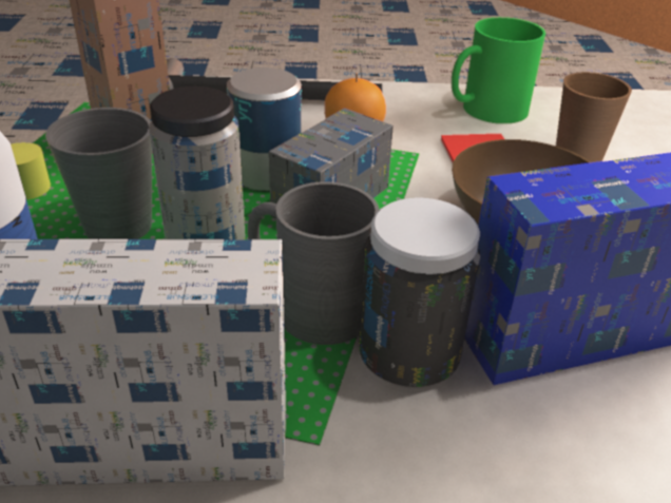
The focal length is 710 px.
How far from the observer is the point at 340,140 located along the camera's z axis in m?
0.70

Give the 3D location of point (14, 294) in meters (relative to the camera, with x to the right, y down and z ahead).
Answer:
(-0.170, 0.023, 0.383)

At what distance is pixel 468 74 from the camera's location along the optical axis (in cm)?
91.5

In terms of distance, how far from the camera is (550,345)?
539mm

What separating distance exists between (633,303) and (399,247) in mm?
199

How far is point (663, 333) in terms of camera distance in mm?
575

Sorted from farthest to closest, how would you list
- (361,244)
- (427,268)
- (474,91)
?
(474,91) > (361,244) > (427,268)

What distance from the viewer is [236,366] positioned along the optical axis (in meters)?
0.41

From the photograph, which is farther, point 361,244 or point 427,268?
point 361,244

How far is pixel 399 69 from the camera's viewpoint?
8.713 ft

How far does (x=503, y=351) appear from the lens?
527 millimetres

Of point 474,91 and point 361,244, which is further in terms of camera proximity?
point 474,91

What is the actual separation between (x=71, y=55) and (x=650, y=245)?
2.56m

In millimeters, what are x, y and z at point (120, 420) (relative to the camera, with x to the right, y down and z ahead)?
(-129, 102, 432)

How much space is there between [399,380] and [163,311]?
218mm

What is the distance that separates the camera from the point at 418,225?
499 mm

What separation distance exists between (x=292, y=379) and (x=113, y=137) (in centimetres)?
30.7

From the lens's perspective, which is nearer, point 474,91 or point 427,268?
point 427,268

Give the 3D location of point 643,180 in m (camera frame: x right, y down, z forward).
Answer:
(0.221, -0.051, 0.509)

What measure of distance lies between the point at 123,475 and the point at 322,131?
0.39m

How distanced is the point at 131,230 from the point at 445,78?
6.906ft

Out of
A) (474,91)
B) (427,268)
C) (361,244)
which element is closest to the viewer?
(427,268)

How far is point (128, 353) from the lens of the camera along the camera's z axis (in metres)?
0.40
